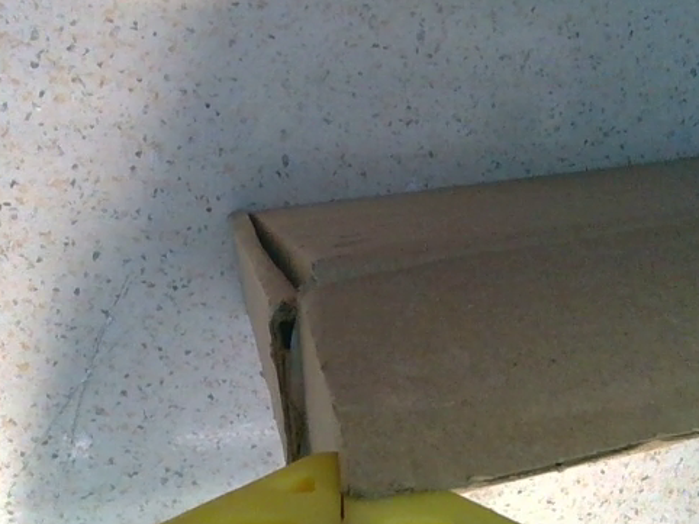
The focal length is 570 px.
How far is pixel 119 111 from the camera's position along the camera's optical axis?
9.45 inches

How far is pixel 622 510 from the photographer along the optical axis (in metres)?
0.360

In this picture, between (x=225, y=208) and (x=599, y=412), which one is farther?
(x=225, y=208)

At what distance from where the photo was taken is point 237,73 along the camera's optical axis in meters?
0.249

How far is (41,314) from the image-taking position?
0.816 feet

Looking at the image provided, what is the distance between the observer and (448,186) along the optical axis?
284 mm

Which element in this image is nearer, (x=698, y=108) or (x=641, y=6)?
(x=641, y=6)

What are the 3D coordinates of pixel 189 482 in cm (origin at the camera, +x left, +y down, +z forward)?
(8.2, 11.3, 28.3)

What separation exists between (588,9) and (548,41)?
0.025 m

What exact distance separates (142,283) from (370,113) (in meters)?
0.132

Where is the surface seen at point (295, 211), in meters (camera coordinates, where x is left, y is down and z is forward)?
(0.024, -0.022, 0.248)

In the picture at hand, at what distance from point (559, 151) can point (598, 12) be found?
69 millimetres

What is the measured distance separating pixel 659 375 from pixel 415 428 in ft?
0.148

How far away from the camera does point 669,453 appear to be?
36.0cm

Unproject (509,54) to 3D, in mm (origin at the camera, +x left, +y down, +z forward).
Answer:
(-77, -100, 277)

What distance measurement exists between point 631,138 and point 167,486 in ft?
0.994

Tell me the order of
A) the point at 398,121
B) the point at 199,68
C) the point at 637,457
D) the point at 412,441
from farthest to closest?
the point at 637,457 → the point at 398,121 → the point at 199,68 → the point at 412,441

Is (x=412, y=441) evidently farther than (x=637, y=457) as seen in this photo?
No

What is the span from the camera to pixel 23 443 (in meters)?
0.259

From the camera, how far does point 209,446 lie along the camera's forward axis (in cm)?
28.2

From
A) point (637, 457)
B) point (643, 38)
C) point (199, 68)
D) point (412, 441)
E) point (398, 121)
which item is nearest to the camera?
point (412, 441)

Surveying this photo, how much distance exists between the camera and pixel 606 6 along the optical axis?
28.5 cm

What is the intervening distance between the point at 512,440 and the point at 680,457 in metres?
0.354
